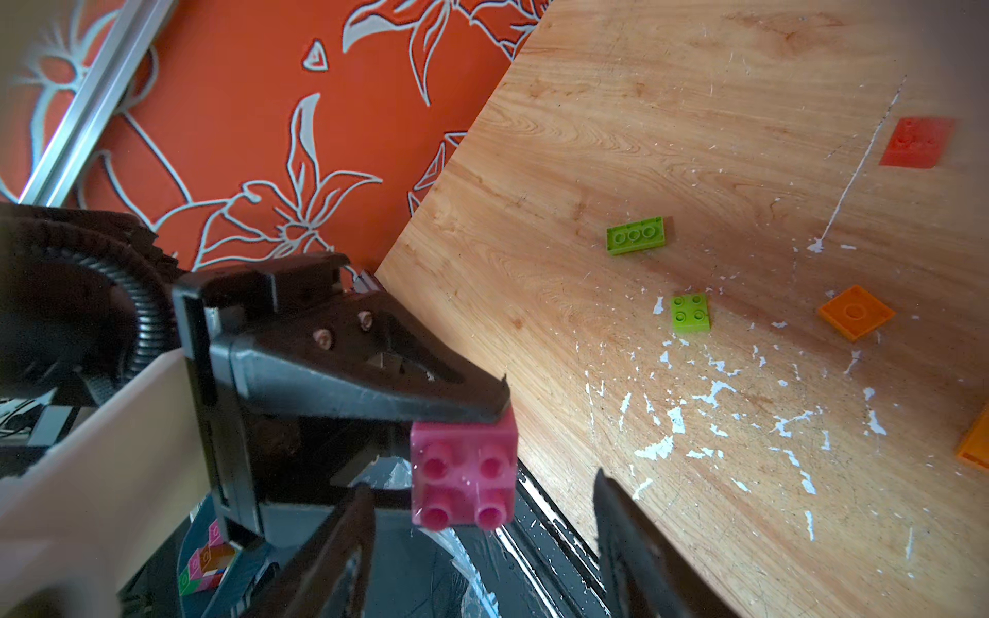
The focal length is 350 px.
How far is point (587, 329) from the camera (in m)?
0.42
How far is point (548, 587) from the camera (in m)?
0.36
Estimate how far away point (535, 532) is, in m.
0.38
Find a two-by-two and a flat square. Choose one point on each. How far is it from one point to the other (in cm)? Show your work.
Two-by-two: pixel (689, 314), depth ≈ 34.5 cm
Flat square: pixel (855, 311), depth ≈ 28.4 cm
Gap across the image ≈ 10.1 cm
Depth gap = 34.5 - 28.4 = 6.1 cm
Total distance = √(gap across the image² + depth gap²) = √(10.1² + 6.1²) = 11.8 cm
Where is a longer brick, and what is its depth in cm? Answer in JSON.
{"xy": [637, 236], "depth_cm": 41.1}
